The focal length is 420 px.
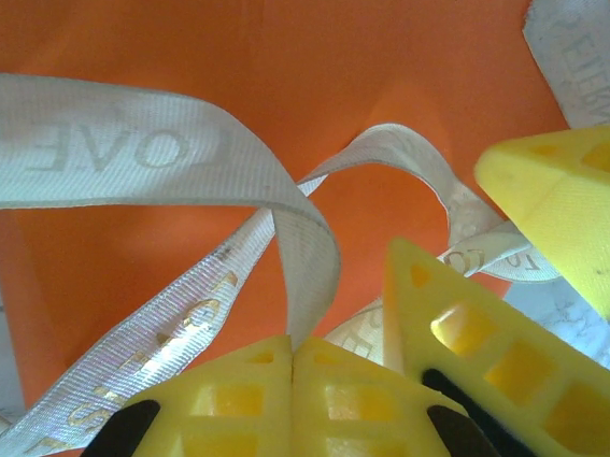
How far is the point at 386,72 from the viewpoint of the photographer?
0.129 m

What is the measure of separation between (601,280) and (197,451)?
0.113 m

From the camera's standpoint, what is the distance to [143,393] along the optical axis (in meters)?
0.067

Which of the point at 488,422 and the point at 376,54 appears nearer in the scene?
the point at 488,422

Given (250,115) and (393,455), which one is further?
(250,115)

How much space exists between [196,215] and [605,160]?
0.109 m

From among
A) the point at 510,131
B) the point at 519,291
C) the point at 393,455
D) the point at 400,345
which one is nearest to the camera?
the point at 393,455

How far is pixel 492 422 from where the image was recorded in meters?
0.072

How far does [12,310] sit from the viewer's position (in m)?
0.115

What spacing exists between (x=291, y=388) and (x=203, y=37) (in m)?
0.084

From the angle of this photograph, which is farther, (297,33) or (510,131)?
(510,131)

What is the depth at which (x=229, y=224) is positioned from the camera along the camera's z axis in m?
0.135

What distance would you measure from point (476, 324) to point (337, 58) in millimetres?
80

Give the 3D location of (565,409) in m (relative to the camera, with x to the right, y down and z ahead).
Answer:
(0.044, 0.031, 0.072)

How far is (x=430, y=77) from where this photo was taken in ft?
0.452

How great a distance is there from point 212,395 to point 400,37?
10.9 cm

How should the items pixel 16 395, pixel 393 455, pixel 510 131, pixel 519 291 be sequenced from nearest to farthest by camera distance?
1. pixel 393 455
2. pixel 16 395
3. pixel 510 131
4. pixel 519 291

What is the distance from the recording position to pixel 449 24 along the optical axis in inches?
5.11

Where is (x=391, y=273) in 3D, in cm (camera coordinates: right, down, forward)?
(2.0, 1.1, 9.9)

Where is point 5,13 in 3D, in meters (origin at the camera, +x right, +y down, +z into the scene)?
(-0.059, -0.042, 0.080)

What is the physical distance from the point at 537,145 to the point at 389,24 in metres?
0.052

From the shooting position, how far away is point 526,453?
2.68 inches

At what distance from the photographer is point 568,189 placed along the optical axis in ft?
0.340
